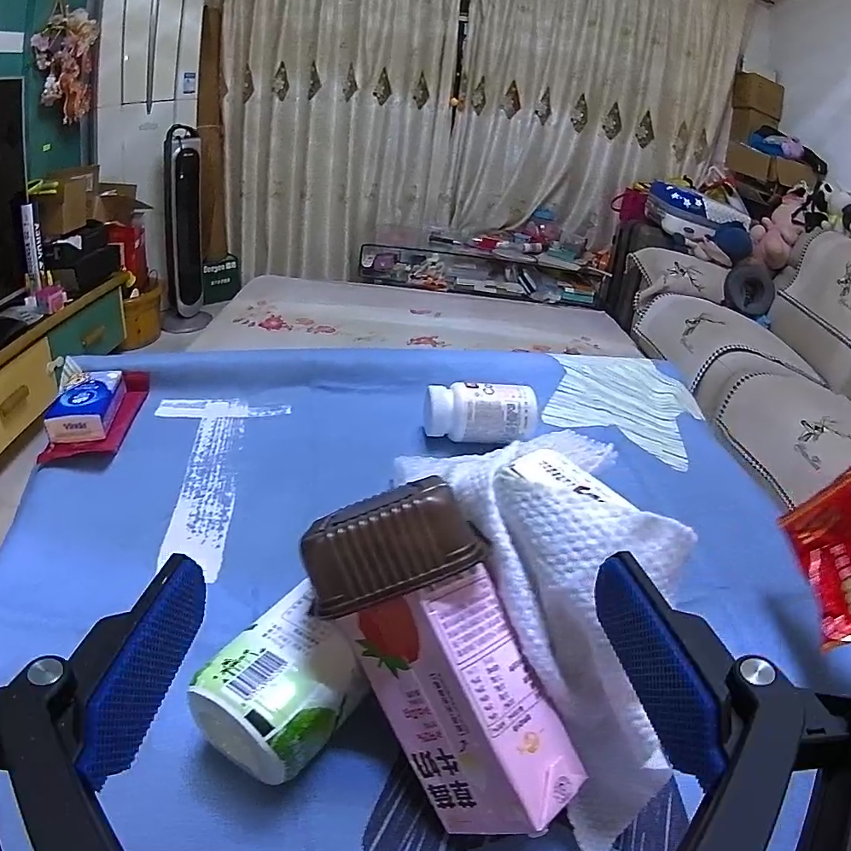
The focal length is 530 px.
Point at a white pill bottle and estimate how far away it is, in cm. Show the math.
Pixel: (463, 413)
Edge pixels: (425, 410), (539, 415)
Size in the image = √((539 - 425)² + (415 - 410)²) = 114 px
Physical size ≈ 8.8 cm
Distance from the camera = focal length × physical size / size in the image = 530 × 8.8 / 114 = 40.9 cm
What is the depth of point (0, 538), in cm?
109.9
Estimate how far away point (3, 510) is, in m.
1.184
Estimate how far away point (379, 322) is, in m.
2.077
